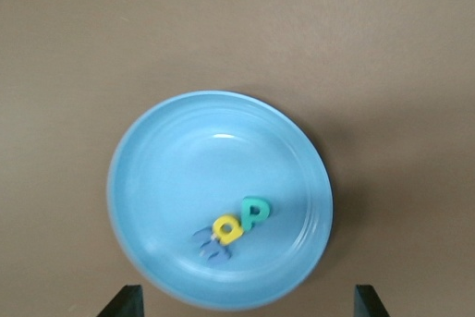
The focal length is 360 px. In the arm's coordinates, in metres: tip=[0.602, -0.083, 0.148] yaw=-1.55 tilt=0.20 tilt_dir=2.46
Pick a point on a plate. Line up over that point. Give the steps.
Plate: at (160, 163)
Going straight down, the gripper lands at: (284, 185)
Gap right in the image ≈ -0.113 m
Gap up in the image ≈ 0.019 m
Image right, in the arm's axes = (cos(yaw), sin(yaw)) = (cos(-1.55), sin(-1.55)) = (0.021, -1.000)
Image up, in the arm's axes = (-sin(yaw), cos(yaw)) = (1.000, 0.021)
Move = gap right * image right + gap up * image up = -0.113 * (0.021, -1.000) + 0.019 * (1.000, 0.021) = (0.017, 0.113) m
Goal = tip + move = (0.602, -0.083) + (0.017, 0.113) = (0.619, 0.030) m
Distance to move = sqrt(0.017^2 + 0.113^2) = 0.114 m
Already lined up (within 0.02 m)? 0.114 >= 0.02, so no
